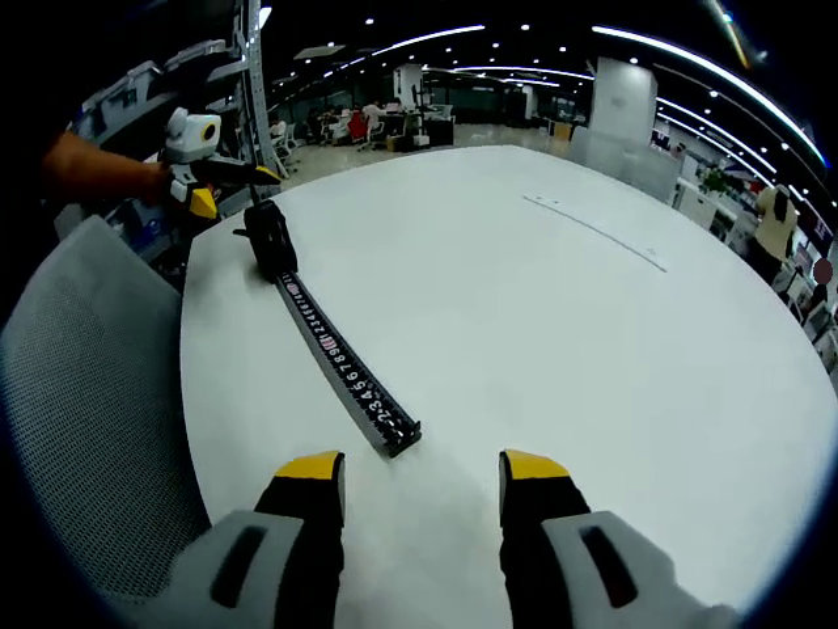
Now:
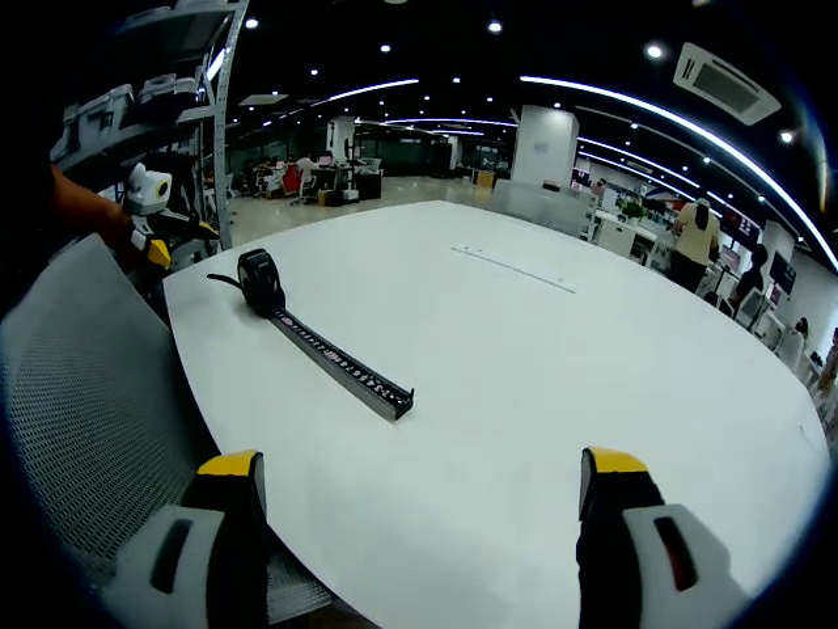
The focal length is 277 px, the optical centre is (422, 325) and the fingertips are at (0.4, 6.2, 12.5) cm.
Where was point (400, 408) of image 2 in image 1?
[399, 443]
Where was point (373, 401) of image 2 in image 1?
[366, 425]
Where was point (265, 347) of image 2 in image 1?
[266, 322]
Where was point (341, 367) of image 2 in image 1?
[334, 364]
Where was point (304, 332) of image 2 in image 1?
[307, 305]
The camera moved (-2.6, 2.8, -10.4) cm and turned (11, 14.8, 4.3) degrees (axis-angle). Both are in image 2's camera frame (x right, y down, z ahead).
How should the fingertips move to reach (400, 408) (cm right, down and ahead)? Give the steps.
In image 1: (399, 443)
Lens distortion: small
With the camera's turn undone = (399, 443) rotated by (-11, -14.8, -4.3) degrees = (329, 527)
Disparity in y = 527 - 408 = 119 px
Pixels from centre = 527 - 325 = 202 px
Depth = (focal length * move down - pixels from centre * move ahead) / disparity = (277 * 2.8 - 202 * (-10.4)) / 119 = (775.6 - (-2100.8)) / 119 = 2876.4 / 119 = 24.2 cm
Right of the camera ≈ -2.0 cm
Down from the camera ≈ 7.6 cm
Offset = (right, down, depth) - fingertips = (-2.0, 7.6, 24.2) - (0.4, 6.2, 12.5) = (-2.4, 1.4, 11.7) cm
Is that point where the fingertips would close? no
